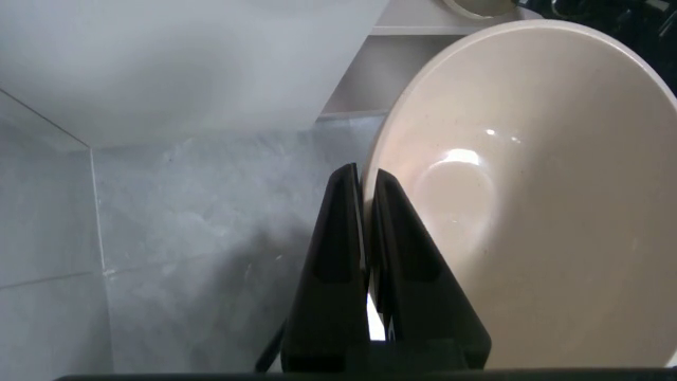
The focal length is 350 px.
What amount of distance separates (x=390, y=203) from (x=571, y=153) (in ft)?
0.39

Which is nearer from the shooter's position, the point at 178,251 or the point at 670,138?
the point at 670,138

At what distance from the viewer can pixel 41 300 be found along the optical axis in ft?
1.50

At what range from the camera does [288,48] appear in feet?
1.24

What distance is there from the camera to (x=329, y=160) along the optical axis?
816mm

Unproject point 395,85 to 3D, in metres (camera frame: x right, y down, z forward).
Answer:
(0.127, -0.239, 0.746)

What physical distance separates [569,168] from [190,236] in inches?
27.10

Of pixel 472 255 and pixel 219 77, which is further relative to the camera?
pixel 219 77

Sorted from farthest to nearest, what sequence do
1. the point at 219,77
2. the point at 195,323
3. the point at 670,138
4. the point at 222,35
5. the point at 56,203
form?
the point at 195,323 → the point at 56,203 → the point at 219,77 → the point at 222,35 → the point at 670,138

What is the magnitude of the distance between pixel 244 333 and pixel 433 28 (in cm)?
66.0

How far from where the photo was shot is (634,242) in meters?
0.15

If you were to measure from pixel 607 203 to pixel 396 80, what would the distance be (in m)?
0.64

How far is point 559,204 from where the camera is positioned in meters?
0.17

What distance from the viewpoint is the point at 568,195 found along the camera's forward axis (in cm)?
16.7

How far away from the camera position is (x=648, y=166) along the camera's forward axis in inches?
5.75

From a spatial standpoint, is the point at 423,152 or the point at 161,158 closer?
the point at 423,152

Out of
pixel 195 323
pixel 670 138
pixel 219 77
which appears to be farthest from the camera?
pixel 195 323

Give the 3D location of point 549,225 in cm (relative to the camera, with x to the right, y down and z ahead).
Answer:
(10.6, 1.5, 17.0)

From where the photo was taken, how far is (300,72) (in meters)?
0.45

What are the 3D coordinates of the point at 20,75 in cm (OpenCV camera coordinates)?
(-30.2, -11.5, 32.8)

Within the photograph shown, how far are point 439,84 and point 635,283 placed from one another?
0.12 metres

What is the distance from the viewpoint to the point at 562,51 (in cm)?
13.0

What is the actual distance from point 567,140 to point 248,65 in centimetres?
34.0
